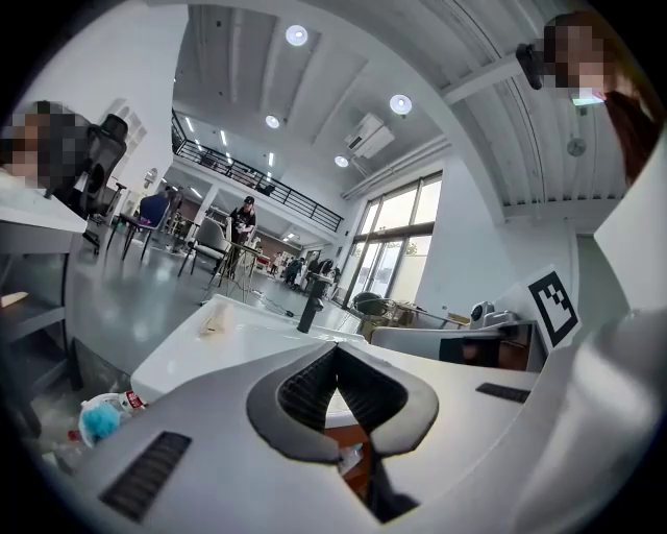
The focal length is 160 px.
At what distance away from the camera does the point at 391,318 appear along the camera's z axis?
2.252 metres

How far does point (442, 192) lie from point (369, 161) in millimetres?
3399

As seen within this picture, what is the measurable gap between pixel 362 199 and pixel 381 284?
12.367 ft

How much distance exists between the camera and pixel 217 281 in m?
2.004

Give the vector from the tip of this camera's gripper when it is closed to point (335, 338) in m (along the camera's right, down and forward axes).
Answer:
(-0.006, 0.206, 0.425)

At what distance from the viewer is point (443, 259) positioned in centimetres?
240.0

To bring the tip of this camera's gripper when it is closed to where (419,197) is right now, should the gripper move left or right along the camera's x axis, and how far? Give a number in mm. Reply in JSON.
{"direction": "right", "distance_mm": 2288}

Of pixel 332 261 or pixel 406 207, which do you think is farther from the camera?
pixel 332 261

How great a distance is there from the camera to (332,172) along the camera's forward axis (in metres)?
6.445

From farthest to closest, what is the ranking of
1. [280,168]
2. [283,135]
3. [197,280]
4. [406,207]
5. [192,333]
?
[280,168]
[283,135]
[406,207]
[197,280]
[192,333]

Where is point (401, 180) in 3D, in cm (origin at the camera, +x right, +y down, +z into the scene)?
(209.4, -264.9, 438.1)

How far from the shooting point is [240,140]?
17.421ft

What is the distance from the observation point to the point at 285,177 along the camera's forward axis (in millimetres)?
5863

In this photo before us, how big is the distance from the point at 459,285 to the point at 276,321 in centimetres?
258.5

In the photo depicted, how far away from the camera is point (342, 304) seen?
500.2 centimetres

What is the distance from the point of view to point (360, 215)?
234.81 inches

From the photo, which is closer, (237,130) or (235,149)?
(237,130)

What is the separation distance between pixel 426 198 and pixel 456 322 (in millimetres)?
3380

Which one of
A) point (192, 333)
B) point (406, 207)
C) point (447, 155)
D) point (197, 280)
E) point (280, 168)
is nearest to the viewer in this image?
point (192, 333)

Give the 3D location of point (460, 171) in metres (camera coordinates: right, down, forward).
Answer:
(2.618, -1.969, 2.496)

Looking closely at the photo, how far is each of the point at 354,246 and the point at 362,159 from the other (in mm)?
3310

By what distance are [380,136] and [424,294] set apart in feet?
14.433

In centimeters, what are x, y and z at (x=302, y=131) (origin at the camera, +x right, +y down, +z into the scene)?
(-128.1, -539.7, 519.3)

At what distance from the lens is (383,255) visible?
14.170ft

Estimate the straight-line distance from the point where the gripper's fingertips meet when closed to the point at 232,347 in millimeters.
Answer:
271

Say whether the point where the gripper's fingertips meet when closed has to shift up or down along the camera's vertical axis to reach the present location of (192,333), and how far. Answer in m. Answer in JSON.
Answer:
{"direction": "down", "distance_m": 0.064}
